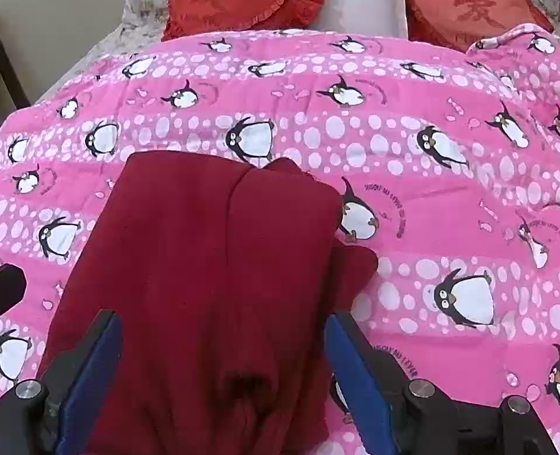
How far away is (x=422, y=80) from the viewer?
1.175ft

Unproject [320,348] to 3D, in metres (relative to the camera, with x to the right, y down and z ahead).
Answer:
(0.024, 0.068, 0.196)

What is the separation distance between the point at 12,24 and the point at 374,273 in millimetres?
1898

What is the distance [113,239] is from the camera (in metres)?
0.243

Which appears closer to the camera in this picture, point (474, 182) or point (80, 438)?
point (80, 438)

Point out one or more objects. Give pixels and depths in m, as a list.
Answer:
- pink penguin quilt (477, 219): 0.274 m
- dark red garment (215, 254): 0.221 m

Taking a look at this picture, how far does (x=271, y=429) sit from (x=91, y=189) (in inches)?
12.85

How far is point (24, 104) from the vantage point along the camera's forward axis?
1.509 meters

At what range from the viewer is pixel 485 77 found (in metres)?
0.363

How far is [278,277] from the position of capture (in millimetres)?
201

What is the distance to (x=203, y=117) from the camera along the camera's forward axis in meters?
0.374

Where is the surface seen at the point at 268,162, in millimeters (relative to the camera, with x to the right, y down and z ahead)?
(-11, -63, 344)

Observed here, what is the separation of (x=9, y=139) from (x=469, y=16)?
99.4 centimetres

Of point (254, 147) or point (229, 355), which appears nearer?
point (229, 355)

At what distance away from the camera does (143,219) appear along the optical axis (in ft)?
0.825

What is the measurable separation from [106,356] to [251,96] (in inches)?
13.59

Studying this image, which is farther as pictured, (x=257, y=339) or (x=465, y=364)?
(x=465, y=364)

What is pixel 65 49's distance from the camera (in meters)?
1.312
